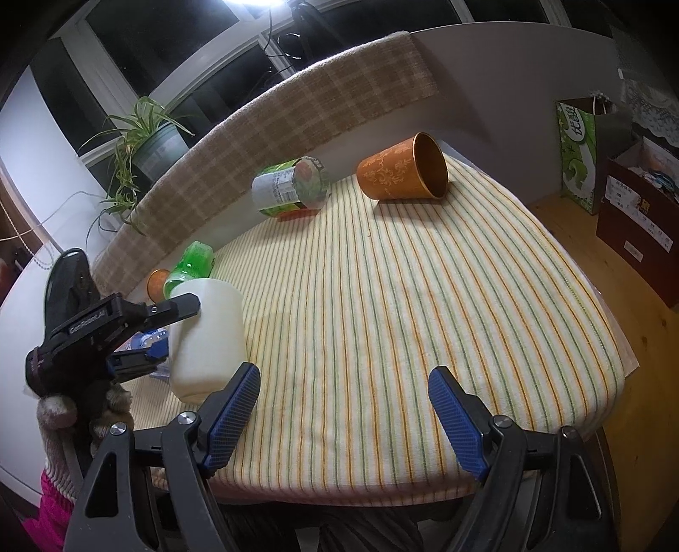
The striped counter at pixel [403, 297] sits 20 cm from the camera.
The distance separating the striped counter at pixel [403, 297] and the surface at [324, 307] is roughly 7 cm.
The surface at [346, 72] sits 29 cm from the camera.
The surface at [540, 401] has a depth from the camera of 10 cm.
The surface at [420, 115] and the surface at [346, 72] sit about 14 cm from each other.
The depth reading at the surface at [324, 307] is 23 cm.
